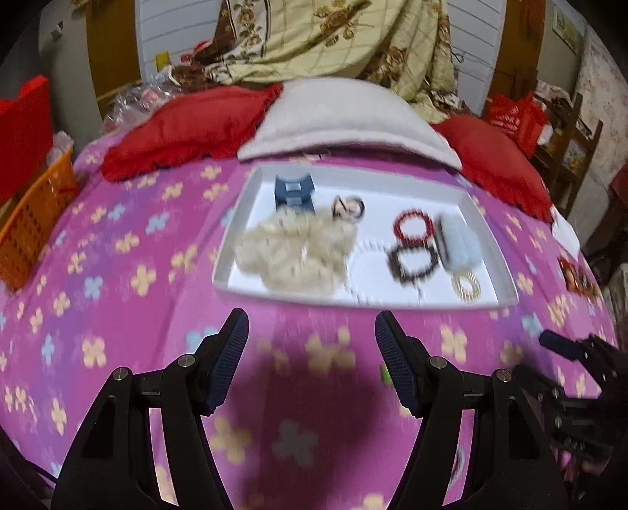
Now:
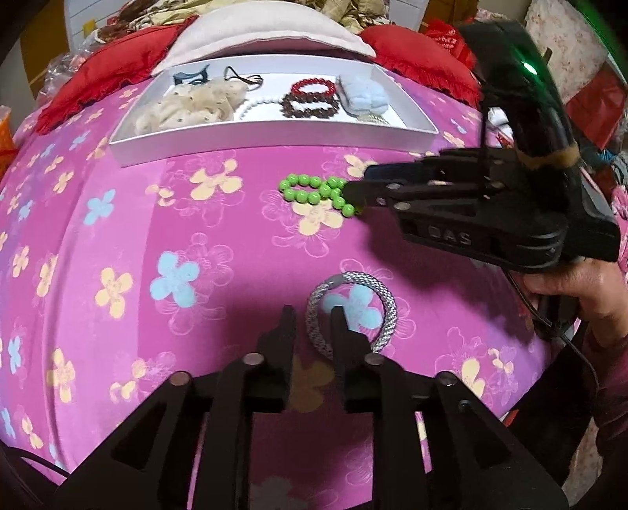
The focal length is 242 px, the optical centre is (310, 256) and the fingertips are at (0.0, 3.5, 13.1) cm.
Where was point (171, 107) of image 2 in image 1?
[282, 254]
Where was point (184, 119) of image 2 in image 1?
[297, 272]
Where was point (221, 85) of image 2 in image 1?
[334, 229]
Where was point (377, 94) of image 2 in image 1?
[474, 251]
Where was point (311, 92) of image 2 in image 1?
[413, 237]
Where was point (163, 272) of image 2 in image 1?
[283, 435]
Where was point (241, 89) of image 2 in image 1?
[351, 234]
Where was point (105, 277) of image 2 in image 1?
[220, 427]
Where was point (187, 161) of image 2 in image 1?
[299, 317]
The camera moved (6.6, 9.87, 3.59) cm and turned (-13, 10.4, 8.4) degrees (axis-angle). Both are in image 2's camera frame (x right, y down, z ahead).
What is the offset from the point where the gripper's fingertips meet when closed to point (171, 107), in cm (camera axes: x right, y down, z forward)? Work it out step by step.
In image 1: (282, 254)
Lens distortion: too large to triangulate
Estimated depth ~ 17.2 cm
Right of the camera ~ -13.4 cm
Down from the camera ~ -14.4 cm
From the fingertips = (right, down, depth) - fingertips = (-13.4, -14.4, 17.2) - (0.0, 3.5, 13.1) = (-13.4, -17.9, 4.1) cm
If I closed now, would that point be between the fingertips? no
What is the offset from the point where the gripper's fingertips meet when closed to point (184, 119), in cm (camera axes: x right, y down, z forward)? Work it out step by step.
In image 1: (297, 272)
Lens distortion: too large to triangulate
Estimated depth ~ 17.8 cm
Right of the camera ~ -11.9 cm
Down from the camera ~ -13.0 cm
From the fingertips = (right, down, depth) - fingertips = (-11.9, -13.0, 17.8) - (0.0, 3.5, 13.1) = (-11.9, -16.5, 4.7) cm
If I closed now, would that point be between the fingertips? no
